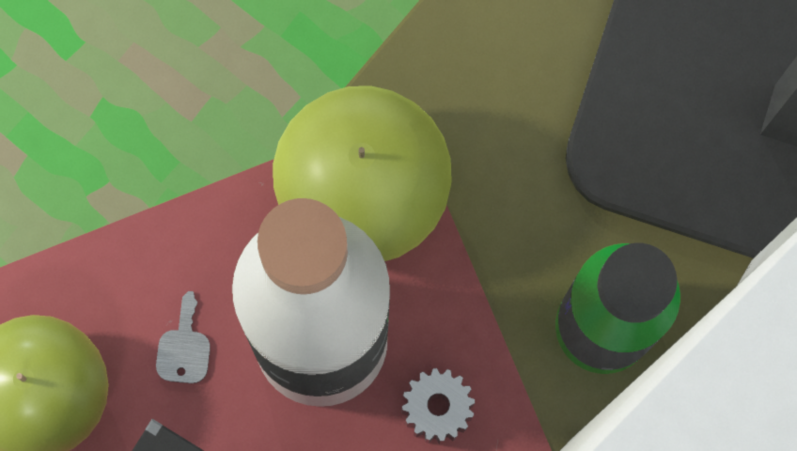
How far does the camera sit from the spot at pixel <724, 47>? Don't use digits.

Eighty-nine centimetres

What distance is the gear seen at <448, 395> from the camera at? Don't use digits.

Eighty-five centimetres

The spot at pixel <724, 47> from the key seen at <183, 349>, distance? Don't use digits.

Twenty-eight centimetres

The bottle seen at <617, 307> — depth? Don't use digits.

Seventy-five centimetres

